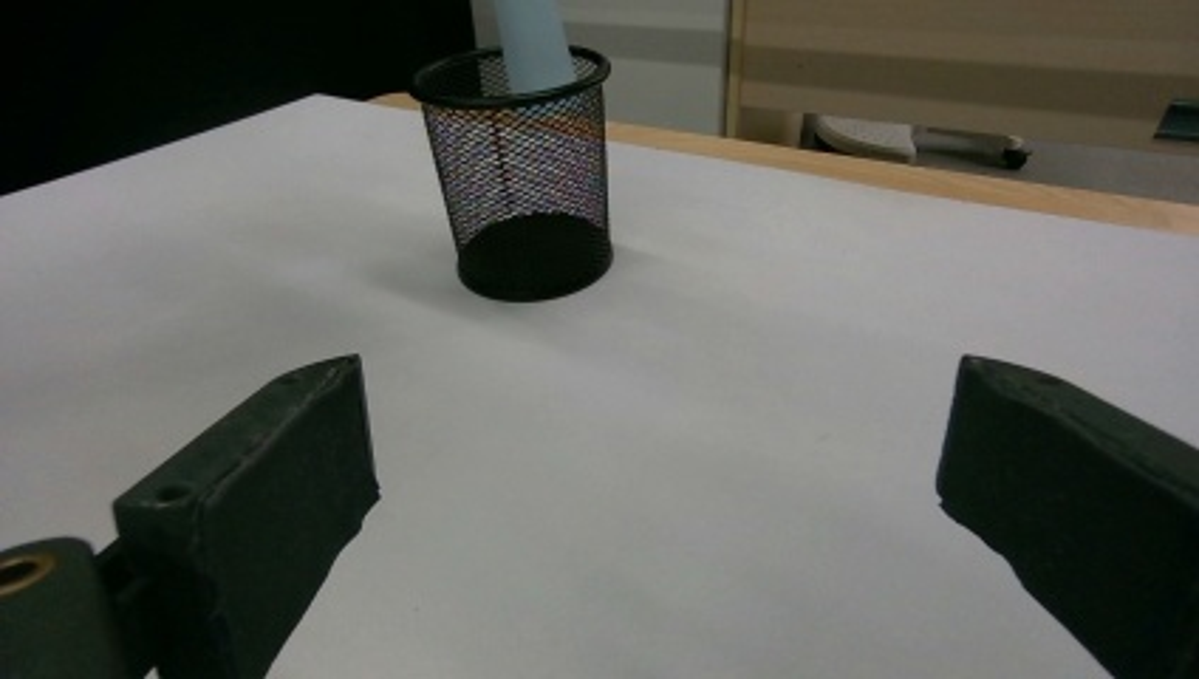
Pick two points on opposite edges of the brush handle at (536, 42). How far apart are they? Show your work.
True span ~ 3.0 cm
Edge pixels: (501, 49), (565, 37)
Span in pixels = sqrt((565 - 501)**2 + (49 - 37)**2) = 65 px
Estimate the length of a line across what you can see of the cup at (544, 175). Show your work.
True span ~ 7.6 cm
Edge pixels: (439, 175), (606, 175)
Span in pixels = 606 - 439 = 167 px
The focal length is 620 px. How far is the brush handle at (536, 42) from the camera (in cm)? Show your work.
Depth = focal length * true span / span in pixels = 620 * 3.0 / 65 = 28.6 cm
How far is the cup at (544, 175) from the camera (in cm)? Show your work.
Depth = focal length * true span / span in pixels = 620 * 7.6 / 167 = 28.2 cm
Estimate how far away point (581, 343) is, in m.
0.27
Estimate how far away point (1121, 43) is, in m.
1.05
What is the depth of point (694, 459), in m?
0.21
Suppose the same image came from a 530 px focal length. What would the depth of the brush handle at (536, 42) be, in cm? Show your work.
Depth = focal length * true span / span in pixels = 530 * 3.0 / 65 = 24.5 cm
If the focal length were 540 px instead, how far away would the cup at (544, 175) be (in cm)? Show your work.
Depth = focal length * true span / span in pixels = 540 * 7.6 / 167 = 24.6 cm
